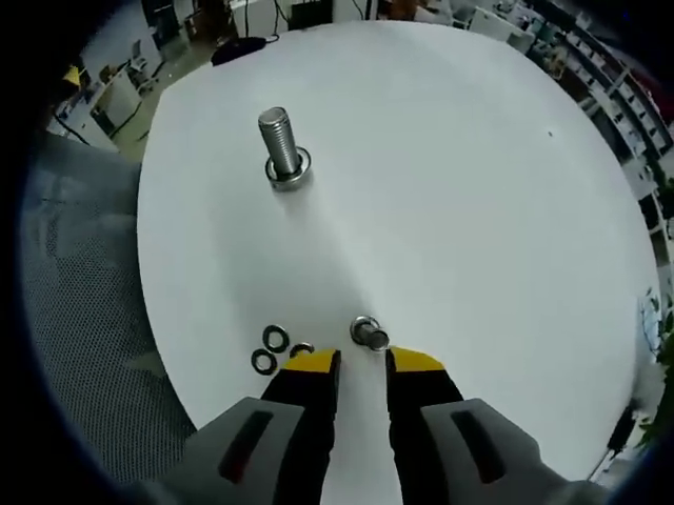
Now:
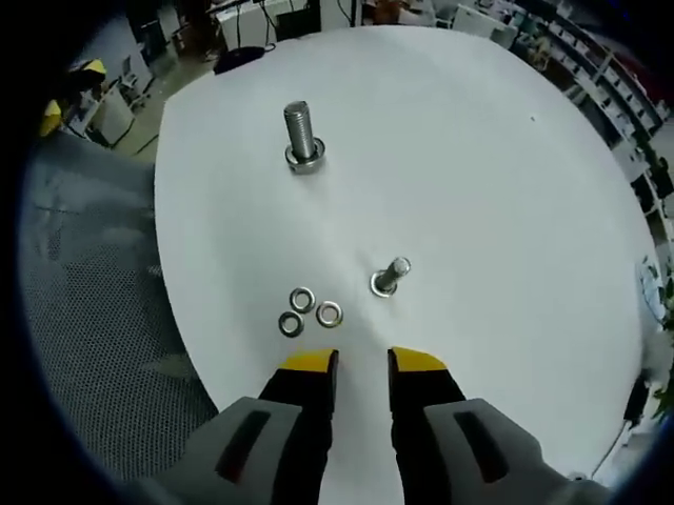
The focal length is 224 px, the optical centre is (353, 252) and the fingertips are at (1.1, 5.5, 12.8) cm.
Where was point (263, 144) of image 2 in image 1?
[251, 149]
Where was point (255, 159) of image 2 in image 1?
[236, 168]
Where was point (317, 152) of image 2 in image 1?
[302, 165]
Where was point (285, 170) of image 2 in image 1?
[267, 186]
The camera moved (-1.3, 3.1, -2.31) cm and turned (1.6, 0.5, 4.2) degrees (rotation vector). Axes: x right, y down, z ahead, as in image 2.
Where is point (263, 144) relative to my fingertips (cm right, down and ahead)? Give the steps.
In image 1: (251, 149)
Lens distortion: too large to triangulate
Depth by eye ~ 20.8 cm
Right of the camera ~ -9.7 cm
Down from the camera ~ -11.7 cm
Offset = (right, down, depth) - fingertips = (-9.7, -11.7, 20.8) - (1.1, 5.5, 12.8) = (-10.8, -17.2, 8.0) cm
Is that point where the fingertips would close? no
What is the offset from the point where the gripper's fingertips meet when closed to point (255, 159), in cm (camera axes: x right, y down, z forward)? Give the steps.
In image 1: (236, 168)
Lens distortion: too large to triangulate
Depth by eye ~ 20.2 cm
Right of the camera ~ -10.2 cm
Down from the camera ~ -9.7 cm
Offset = (right, down, depth) - fingertips = (-10.2, -9.7, 20.2) - (1.1, 5.5, 12.8) = (-11.3, -15.2, 7.4) cm
Is that point where the fingertips would close? no
